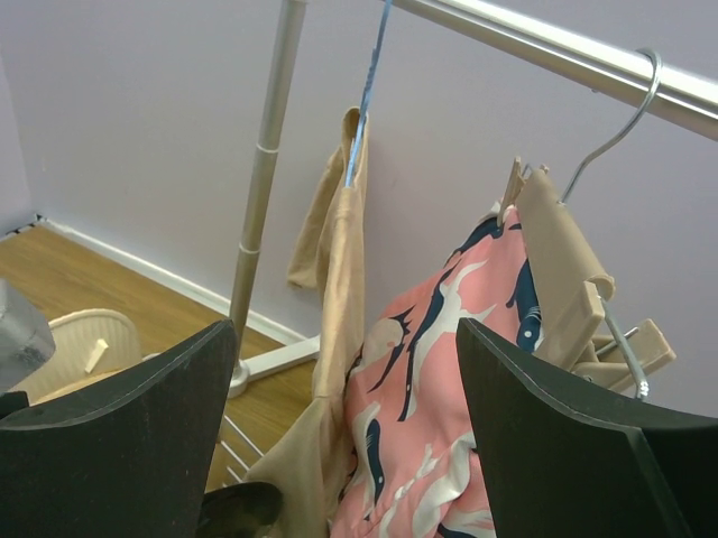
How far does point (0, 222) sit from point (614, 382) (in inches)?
39.42

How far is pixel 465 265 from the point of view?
317 mm

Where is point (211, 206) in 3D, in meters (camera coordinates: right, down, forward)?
(-0.243, -0.104, 0.708)

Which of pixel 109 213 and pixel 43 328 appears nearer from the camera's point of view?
pixel 43 328

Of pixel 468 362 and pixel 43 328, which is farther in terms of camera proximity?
pixel 43 328

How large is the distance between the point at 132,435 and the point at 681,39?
543mm

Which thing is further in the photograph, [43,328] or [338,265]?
[338,265]

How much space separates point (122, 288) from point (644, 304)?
79.3cm

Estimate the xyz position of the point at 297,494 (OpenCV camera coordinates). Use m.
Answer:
(-0.040, 0.140, 0.274)

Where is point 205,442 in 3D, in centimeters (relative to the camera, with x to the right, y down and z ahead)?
(-4.3, 4.7, 12.0)

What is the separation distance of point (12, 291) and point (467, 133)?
0.478 meters

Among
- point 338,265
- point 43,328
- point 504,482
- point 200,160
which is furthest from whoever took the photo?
point 200,160

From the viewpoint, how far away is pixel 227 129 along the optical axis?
62.8 cm

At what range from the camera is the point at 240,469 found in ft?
1.834

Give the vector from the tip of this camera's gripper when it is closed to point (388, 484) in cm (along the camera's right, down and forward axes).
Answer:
(2.0, 8.8, 7.2)

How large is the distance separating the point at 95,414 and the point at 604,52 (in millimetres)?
237

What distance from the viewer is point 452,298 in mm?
287

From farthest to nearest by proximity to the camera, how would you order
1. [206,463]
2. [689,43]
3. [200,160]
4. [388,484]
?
1. [200,160]
2. [689,43]
3. [388,484]
4. [206,463]

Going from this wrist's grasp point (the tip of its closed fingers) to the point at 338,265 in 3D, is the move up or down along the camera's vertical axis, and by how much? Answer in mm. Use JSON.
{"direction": "up", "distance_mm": 24}

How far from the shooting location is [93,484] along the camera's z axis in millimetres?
72

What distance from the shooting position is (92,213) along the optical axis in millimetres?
808

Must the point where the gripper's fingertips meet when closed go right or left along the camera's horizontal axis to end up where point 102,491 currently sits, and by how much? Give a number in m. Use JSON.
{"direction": "left", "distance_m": 0.038}

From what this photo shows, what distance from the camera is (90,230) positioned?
832 mm

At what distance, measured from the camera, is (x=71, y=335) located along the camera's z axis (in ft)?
1.350

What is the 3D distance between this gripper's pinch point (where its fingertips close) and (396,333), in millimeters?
249

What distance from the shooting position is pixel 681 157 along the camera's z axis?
1.523ft

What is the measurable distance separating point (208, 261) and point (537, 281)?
675 millimetres
